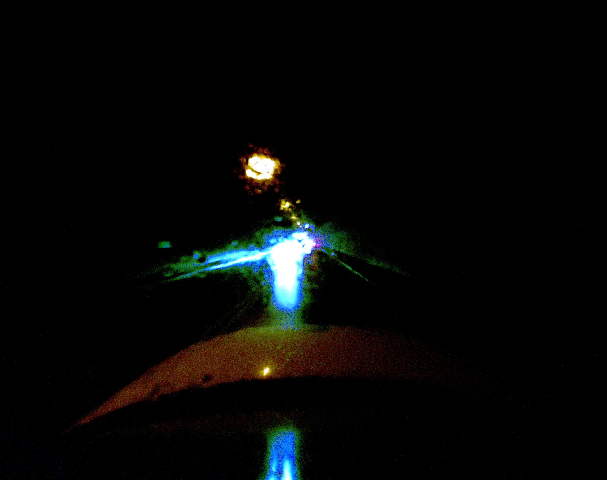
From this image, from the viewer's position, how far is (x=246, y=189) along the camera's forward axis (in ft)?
49.8

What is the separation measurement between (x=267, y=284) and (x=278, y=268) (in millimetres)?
4296

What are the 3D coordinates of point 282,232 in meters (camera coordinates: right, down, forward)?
(-8.03, -1.98, 71.95)

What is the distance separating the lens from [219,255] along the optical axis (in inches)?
647

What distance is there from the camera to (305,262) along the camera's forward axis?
28602mm

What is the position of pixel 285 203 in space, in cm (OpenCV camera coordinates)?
(-209, -324, 2142)

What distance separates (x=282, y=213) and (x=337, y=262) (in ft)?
55.9

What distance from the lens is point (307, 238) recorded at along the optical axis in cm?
2873

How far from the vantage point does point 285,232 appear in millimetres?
72237

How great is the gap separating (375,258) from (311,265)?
56.6 ft

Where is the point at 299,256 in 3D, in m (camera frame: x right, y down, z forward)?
(-1.10, 2.26, 28.67)

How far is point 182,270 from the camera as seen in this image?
452 inches

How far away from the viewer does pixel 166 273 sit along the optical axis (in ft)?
34.0

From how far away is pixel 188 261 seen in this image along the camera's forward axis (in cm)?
1268

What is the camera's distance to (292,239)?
1318 inches
